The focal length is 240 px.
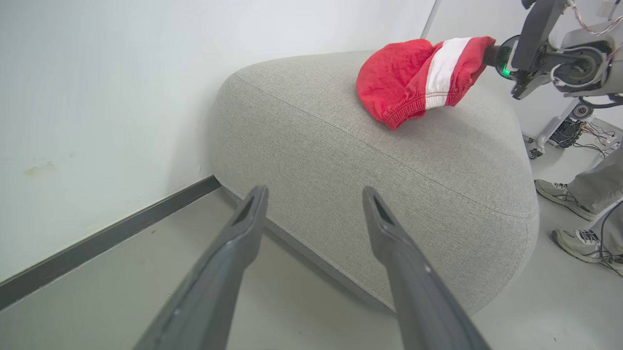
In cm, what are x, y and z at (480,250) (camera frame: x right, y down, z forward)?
(20.2, 7.7, 27.7)

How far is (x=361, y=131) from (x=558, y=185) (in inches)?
47.89

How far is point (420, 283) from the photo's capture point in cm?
7.7

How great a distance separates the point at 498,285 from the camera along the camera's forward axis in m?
0.291

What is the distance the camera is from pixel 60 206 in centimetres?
34.2

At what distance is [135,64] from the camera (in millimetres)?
330

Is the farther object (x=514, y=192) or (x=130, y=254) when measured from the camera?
(x=130, y=254)

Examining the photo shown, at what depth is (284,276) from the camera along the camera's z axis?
19.17 inches

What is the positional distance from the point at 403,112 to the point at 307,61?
26.2 cm

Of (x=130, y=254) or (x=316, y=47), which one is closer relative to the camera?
(x=130, y=254)

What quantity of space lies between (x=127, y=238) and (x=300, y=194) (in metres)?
0.377

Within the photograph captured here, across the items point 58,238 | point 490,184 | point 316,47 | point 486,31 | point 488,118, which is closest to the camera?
point 490,184

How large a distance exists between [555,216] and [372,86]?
3.570ft

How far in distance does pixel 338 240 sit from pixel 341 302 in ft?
0.607

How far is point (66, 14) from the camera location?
0.803 feet

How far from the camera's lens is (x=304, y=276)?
0.496 meters

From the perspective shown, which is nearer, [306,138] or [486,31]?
[306,138]

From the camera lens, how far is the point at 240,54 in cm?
46.6

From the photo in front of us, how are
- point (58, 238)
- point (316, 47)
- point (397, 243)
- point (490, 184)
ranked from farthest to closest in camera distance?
point (316, 47) > point (58, 238) > point (490, 184) > point (397, 243)

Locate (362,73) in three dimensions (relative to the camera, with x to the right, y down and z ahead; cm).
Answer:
(7.8, -17.1, 35.5)

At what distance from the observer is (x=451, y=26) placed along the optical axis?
1335 millimetres

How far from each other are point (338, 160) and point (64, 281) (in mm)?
506

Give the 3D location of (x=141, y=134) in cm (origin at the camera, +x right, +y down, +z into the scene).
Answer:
(-28.7, -8.8, 39.3)
